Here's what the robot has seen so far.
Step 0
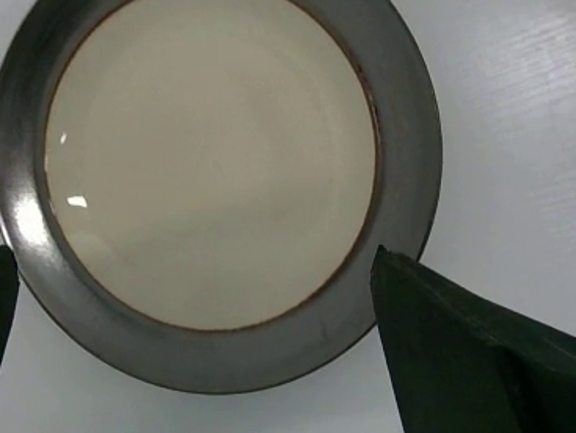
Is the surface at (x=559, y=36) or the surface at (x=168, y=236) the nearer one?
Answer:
The surface at (x=559, y=36).
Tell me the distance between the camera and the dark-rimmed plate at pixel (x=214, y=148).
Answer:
About 30.2 centimeters.
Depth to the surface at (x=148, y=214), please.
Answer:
About 31.0 centimeters.
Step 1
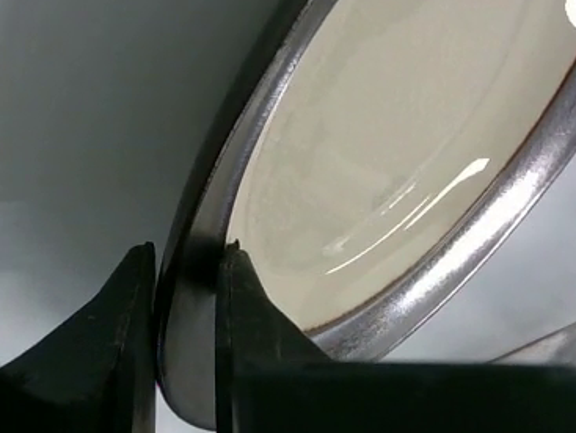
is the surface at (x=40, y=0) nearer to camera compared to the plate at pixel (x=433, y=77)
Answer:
Yes.
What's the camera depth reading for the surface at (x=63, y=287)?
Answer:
About 15.9 centimeters.
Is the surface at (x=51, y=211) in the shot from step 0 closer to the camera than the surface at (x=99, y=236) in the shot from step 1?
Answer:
No.
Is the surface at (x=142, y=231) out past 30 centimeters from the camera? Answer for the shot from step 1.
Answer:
No.
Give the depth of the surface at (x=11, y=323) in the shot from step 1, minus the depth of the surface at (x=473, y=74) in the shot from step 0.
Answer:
-12.0 centimeters.
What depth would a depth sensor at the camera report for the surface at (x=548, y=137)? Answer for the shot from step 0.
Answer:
About 27.3 centimeters.
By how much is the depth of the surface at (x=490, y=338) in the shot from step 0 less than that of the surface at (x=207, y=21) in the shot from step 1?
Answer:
3.8 centimeters.
